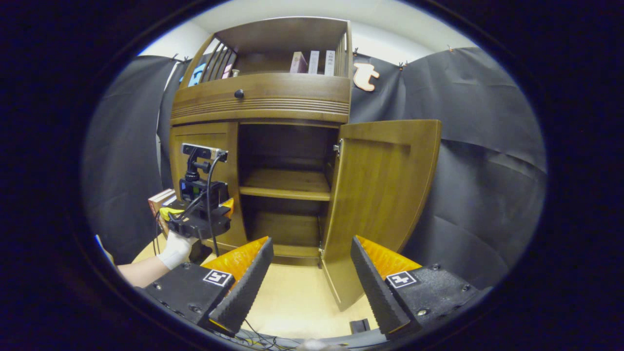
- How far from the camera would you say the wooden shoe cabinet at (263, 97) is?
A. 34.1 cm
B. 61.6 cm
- A. 34.1 cm
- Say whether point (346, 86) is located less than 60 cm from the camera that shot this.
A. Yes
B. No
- A. Yes
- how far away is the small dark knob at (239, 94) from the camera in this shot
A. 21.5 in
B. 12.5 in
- B. 12.5 in
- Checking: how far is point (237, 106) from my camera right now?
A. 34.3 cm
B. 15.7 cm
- A. 34.3 cm
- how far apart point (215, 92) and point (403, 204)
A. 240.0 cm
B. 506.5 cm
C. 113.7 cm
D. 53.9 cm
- D. 53.9 cm
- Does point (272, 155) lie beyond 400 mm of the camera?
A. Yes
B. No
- A. Yes
